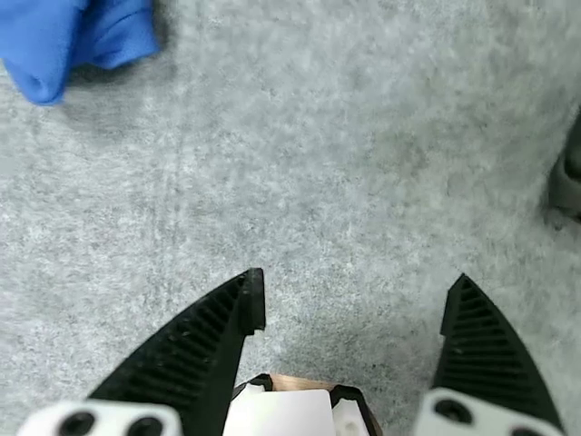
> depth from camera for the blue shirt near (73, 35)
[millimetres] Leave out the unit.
193
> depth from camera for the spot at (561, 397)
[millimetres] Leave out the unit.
251
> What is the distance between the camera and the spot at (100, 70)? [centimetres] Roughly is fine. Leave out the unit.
22
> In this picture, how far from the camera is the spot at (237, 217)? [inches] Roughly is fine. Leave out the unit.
9
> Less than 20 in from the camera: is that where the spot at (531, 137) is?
Yes.
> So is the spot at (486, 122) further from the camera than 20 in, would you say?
No.
